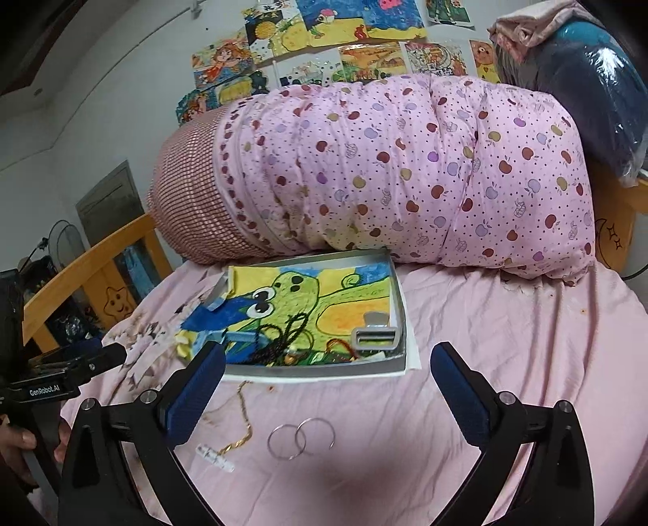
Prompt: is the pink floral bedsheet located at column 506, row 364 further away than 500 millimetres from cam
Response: no

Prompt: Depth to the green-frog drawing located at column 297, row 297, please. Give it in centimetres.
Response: roughly 44.9 centimetres

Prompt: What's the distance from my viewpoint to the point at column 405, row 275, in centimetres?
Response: roughly 43.9 centimetres

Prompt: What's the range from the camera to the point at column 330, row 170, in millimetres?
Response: roughly 367 millimetres

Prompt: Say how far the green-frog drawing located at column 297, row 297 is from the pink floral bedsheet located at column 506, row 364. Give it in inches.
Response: roughly 14.0 inches

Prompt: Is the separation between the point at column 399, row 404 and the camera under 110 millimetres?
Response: no

